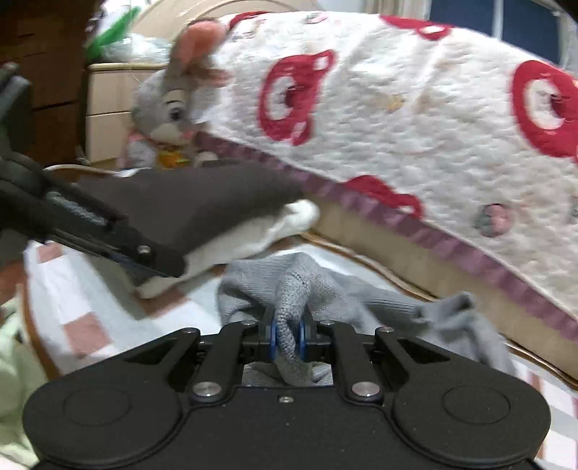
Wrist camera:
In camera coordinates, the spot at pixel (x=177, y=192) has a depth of 375 millimeters.
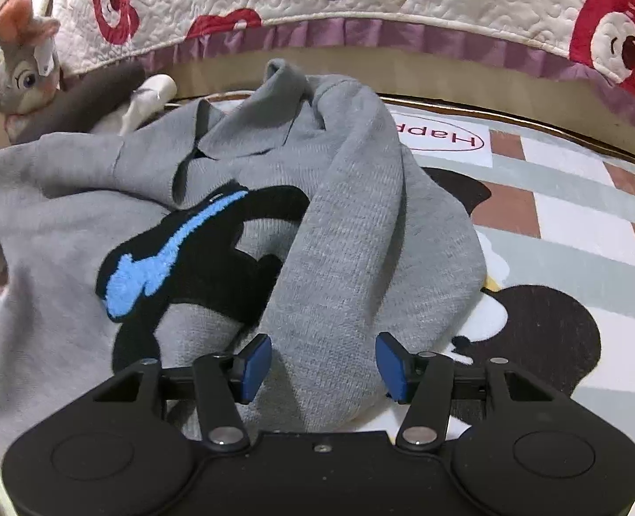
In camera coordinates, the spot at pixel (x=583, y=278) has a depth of 210 millimeters.
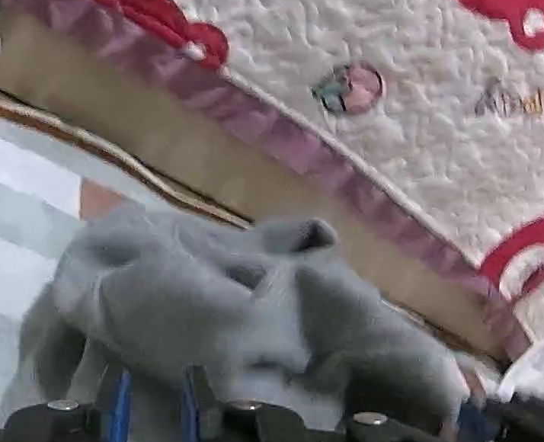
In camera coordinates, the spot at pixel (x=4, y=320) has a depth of 327 millimeters.
